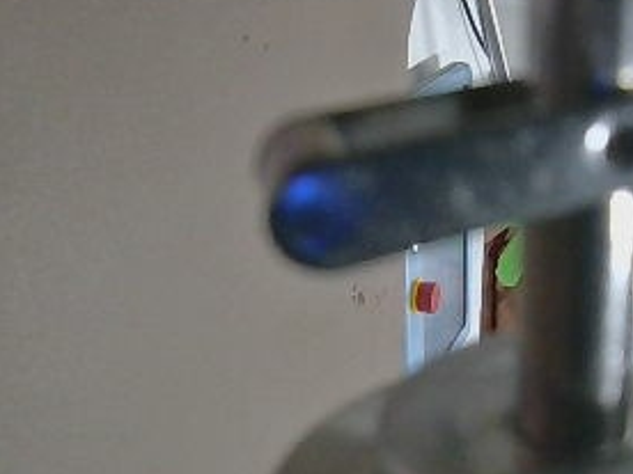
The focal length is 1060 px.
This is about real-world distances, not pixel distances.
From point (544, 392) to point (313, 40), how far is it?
377 mm

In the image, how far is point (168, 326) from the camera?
1.271 feet

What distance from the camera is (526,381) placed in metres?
0.133

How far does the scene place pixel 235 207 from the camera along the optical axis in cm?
42.9

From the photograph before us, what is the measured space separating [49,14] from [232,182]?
12.7cm

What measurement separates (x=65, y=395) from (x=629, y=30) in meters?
0.252

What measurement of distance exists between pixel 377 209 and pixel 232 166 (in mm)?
320

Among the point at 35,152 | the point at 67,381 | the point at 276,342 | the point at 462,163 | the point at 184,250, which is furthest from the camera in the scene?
the point at 276,342

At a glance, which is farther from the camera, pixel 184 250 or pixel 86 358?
pixel 184 250

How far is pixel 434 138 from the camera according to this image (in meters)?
0.109

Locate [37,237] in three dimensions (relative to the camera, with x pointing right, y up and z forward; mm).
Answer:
(-78, -1, 314)

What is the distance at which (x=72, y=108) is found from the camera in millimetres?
325

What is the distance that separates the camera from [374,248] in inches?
4.31

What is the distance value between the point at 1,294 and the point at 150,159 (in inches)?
3.32

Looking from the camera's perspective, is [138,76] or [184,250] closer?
[138,76]

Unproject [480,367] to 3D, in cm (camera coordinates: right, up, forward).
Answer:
(2.4, -1.9, 15.3)

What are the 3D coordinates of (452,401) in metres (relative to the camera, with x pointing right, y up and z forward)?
(0.019, -0.023, 0.145)

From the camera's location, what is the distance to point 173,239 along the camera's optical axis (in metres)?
0.386

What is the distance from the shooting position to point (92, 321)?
0.342m

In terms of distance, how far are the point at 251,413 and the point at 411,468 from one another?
0.335 metres

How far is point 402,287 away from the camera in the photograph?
2.191 ft

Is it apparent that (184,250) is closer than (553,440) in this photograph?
No

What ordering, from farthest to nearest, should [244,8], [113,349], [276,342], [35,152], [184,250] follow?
1. [276,342]
2. [244,8]
3. [184,250]
4. [113,349]
5. [35,152]
